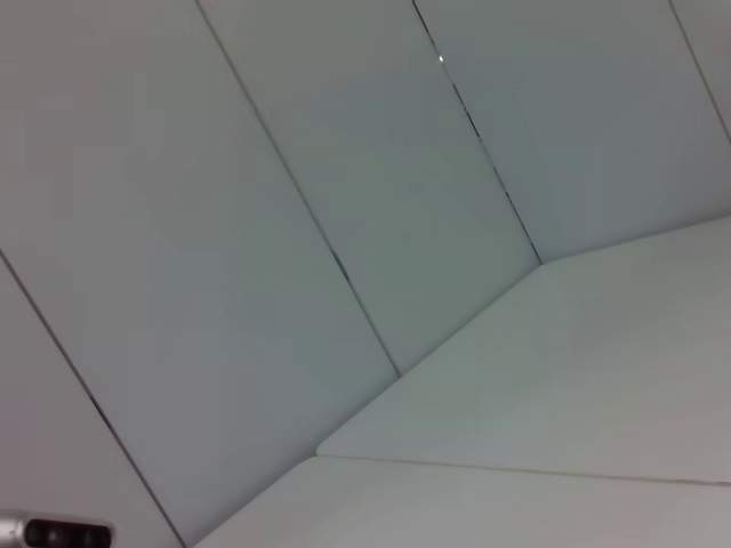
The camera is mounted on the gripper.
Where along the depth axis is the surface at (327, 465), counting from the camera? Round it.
approx. 88 cm
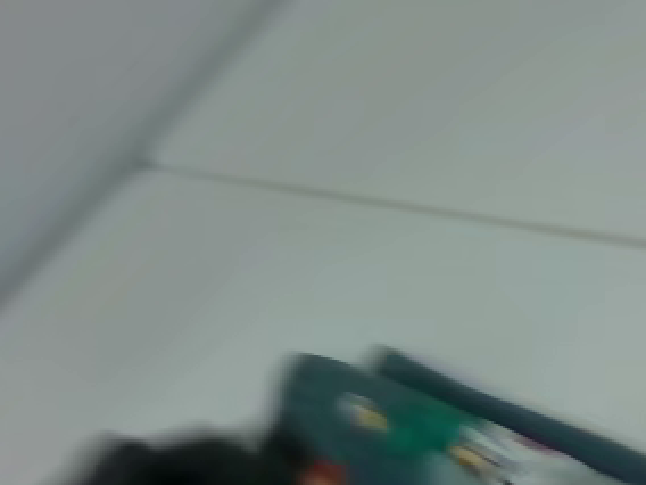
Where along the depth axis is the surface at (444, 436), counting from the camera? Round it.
approx. 56 cm
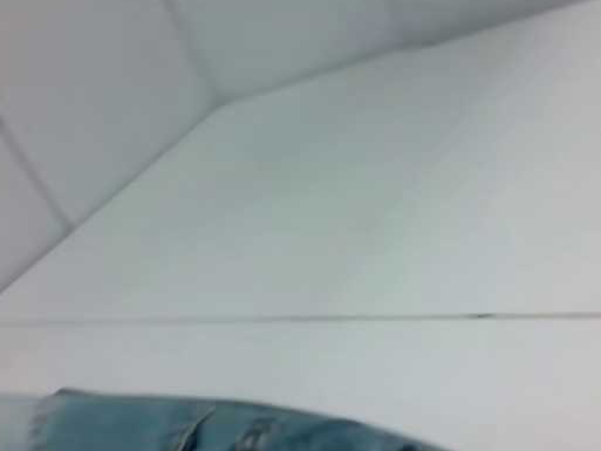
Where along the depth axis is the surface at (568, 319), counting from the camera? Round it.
approx. 41 cm
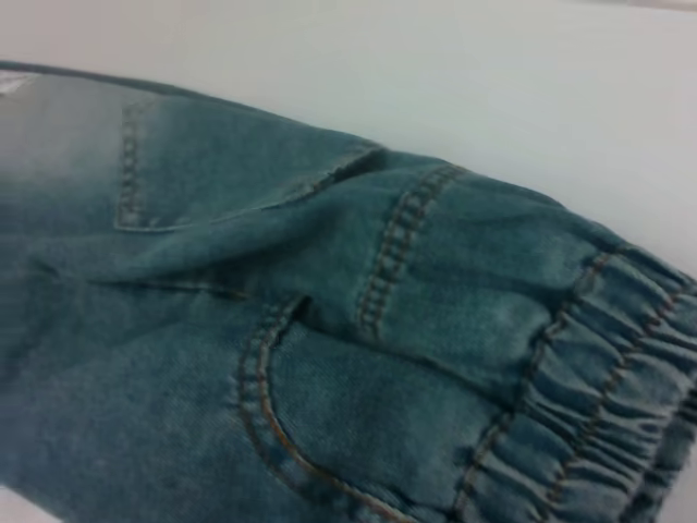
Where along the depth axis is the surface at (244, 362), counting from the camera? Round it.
approx. 25 cm
